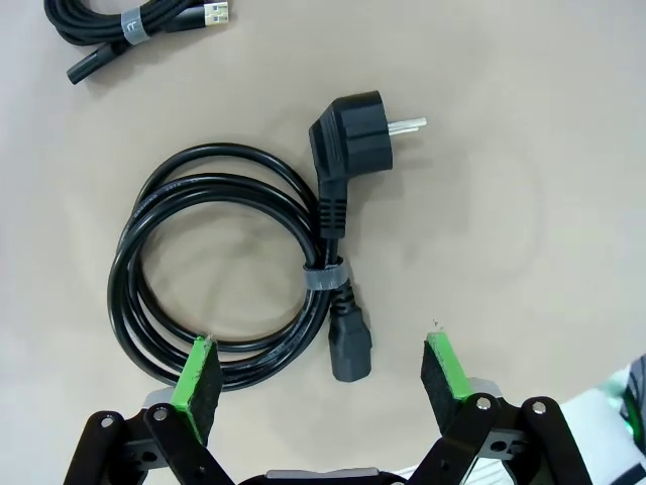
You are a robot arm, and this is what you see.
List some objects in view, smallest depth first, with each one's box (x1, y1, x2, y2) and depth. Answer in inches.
- black USB cable: [44, 0, 228, 84], 5.5 in
- black power cord: [108, 92, 422, 390], 5.9 in

